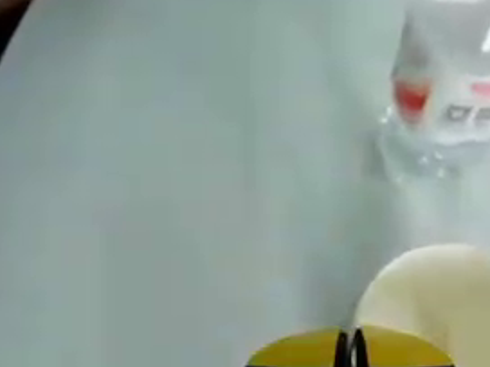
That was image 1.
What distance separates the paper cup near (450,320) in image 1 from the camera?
11.1 cm.
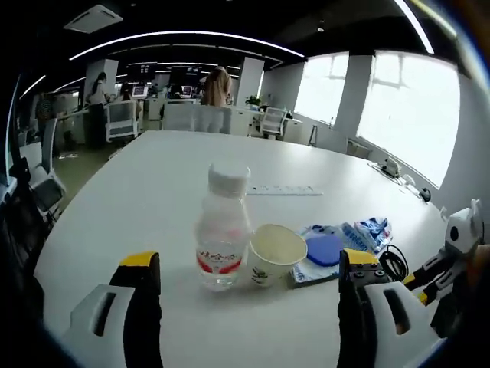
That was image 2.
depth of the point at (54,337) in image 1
20.3 cm.
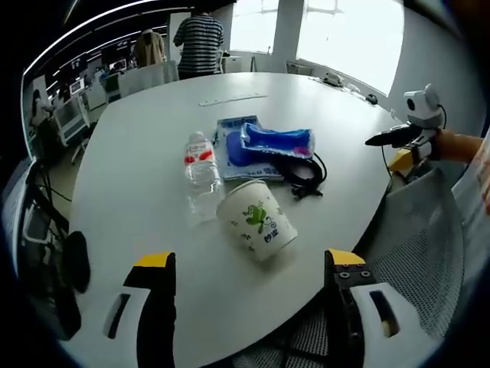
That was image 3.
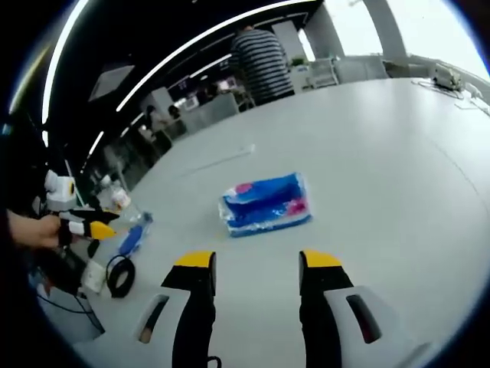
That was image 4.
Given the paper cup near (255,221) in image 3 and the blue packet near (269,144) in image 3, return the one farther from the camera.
The blue packet.
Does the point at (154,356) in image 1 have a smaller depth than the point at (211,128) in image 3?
Yes.
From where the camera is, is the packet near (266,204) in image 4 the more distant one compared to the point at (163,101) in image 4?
No.
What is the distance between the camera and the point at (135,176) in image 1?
24.1 cm.
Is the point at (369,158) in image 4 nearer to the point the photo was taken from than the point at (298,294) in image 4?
No.
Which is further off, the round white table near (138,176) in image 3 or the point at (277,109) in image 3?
The point at (277,109) in image 3.
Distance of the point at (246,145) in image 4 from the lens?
50.3 cm.
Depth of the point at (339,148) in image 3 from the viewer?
38.8 cm.
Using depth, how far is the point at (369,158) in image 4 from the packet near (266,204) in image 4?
20.8 cm.
